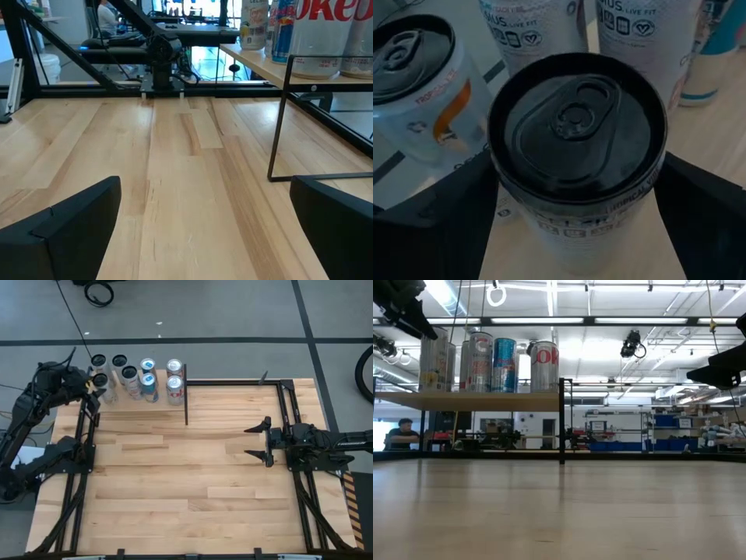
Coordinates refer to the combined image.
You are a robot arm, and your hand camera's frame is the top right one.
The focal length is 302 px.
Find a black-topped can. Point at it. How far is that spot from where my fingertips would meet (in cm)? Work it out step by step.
Where the fingertips would meet: pixel (583, 168), depth ≈ 11.0 cm
Black-topped can: pixel (576, 147), depth ≈ 8.5 cm
Ahead = object depth - fingertip depth = 8.5 - 11.0 = -2.5 cm
Right of the fingertips ≈ -0.4 cm
Down from the fingertips ≈ -1.0 cm
Distance = √(ahead² + right² + down²) = √((-2.5)² + (-0.4)² + (-1.0)²) = 2.7 cm
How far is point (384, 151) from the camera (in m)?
1.538
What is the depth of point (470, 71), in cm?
13.8
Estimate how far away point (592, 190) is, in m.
0.080
